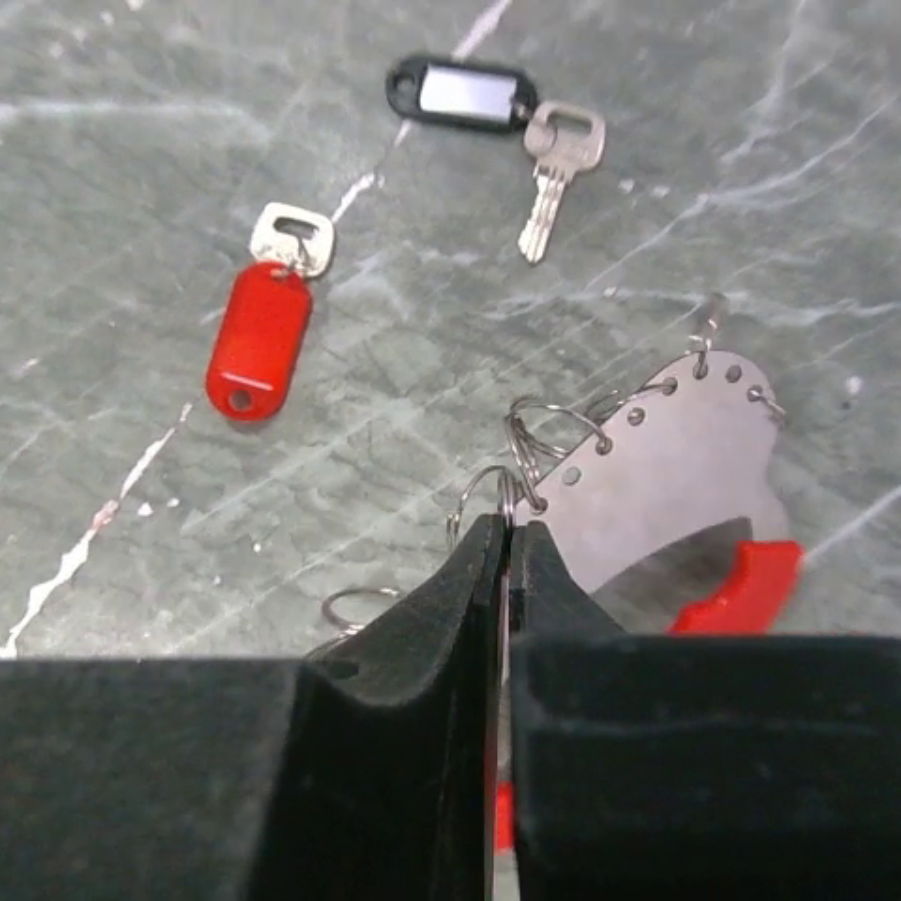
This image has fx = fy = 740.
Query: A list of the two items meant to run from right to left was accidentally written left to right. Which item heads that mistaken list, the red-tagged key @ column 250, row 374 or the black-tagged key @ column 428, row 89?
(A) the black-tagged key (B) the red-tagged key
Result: (B) the red-tagged key
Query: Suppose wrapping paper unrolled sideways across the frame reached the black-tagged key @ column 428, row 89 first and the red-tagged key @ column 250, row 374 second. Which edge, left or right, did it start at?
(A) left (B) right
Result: (B) right
